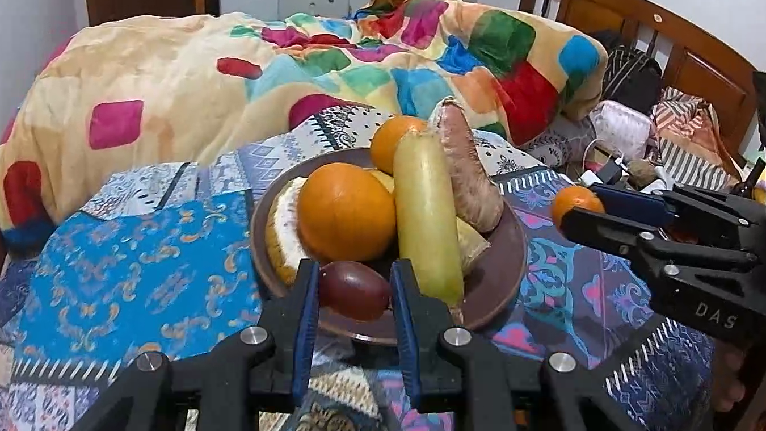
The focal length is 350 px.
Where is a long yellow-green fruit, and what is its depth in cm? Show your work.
Pixel: (424, 198)
Edges: (397, 228), (456, 221)
Size in pixels = sqrt((456 - 397)^2 + (228 - 221)^2) = 59 px
Physical size ≈ 3.2 cm
Depth = focal length * physical size / size in pixels = 350 * 3.2 / 59 = 19.0 cm
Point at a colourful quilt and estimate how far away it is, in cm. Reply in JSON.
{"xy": [137, 91], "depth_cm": 45.3}
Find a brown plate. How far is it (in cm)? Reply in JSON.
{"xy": [493, 283], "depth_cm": 20.5}
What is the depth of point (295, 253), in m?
0.195
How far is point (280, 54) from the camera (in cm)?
68.5
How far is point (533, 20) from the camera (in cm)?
61.9
